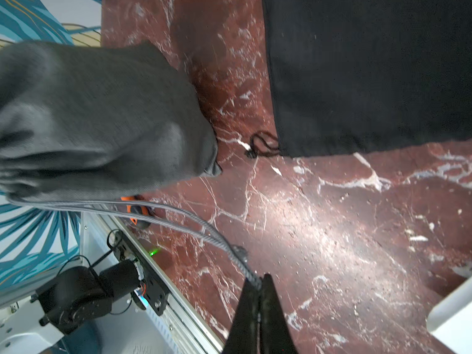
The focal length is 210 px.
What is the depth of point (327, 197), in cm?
21.7
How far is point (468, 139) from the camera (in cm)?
15.4
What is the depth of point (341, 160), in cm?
20.4
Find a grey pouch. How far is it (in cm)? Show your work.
Position in the image: (86, 123)
Opposite edges: (92, 47), (92, 199)
Size in the image = 199 - 47 = 152 px
Real size ~ 11.6 cm
Depth = focal length * real size / size in the image = 210 * 11.6 / 152 = 16.0 cm
